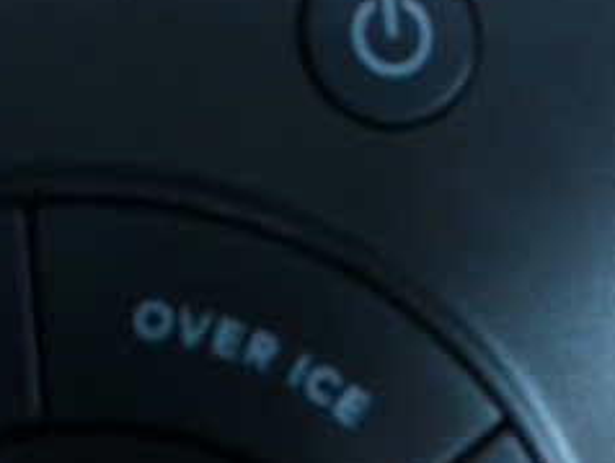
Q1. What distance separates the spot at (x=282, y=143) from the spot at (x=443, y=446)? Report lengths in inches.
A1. About 0.9 inches apart.

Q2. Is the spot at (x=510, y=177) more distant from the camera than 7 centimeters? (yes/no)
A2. no

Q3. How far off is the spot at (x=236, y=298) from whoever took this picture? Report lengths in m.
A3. 0.050 meters from the camera.

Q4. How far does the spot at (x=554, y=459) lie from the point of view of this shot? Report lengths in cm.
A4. About 5.2 centimeters.

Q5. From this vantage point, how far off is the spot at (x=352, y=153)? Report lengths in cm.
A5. Depth: 5.2 centimeters.

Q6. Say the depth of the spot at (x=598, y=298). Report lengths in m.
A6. 0.054 meters, roughly.

